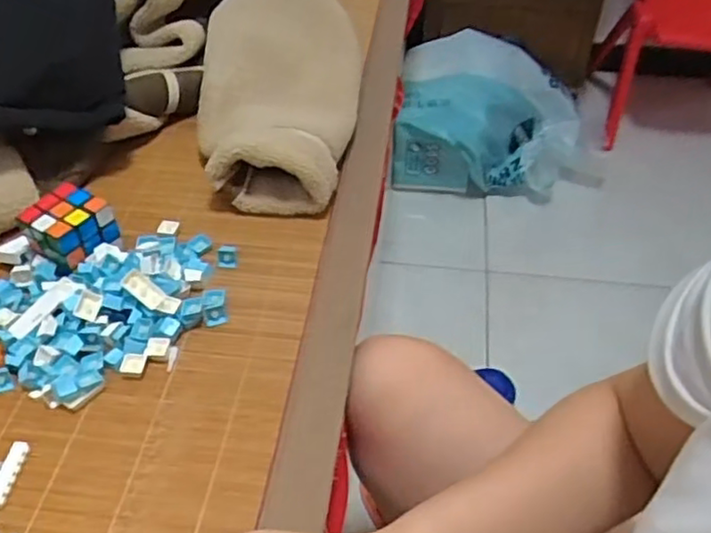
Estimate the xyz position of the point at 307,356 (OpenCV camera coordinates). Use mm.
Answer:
(-41, 77, 560)

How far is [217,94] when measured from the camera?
0.78 metres

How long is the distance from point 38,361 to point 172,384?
11.4 cm

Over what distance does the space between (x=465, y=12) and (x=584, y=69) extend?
0.42 metres

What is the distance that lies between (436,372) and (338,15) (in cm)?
56.8

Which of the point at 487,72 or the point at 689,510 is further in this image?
the point at 487,72

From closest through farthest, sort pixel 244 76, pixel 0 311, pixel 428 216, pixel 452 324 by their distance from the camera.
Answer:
1. pixel 0 311
2. pixel 244 76
3. pixel 452 324
4. pixel 428 216

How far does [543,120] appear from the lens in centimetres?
155.1

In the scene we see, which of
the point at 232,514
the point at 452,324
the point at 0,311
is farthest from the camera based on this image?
the point at 452,324

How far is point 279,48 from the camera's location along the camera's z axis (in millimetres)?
804

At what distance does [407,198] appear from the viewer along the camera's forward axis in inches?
58.13

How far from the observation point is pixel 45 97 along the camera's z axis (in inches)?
25.91

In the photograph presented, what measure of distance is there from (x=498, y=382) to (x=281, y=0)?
26.29 inches

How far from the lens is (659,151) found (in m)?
1.65

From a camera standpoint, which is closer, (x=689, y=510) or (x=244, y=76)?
(x=689, y=510)

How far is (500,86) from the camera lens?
1501 mm

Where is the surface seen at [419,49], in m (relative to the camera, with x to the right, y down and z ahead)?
(0.142, -0.482, 1.453)

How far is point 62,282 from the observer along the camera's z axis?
0.58m

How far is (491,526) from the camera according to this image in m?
0.37

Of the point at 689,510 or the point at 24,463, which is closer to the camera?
the point at 689,510

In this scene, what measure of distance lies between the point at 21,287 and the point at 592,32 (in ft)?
5.02

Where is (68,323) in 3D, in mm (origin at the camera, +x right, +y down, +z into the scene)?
(-246, 49, 561)

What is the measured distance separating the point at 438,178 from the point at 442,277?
10.25 inches
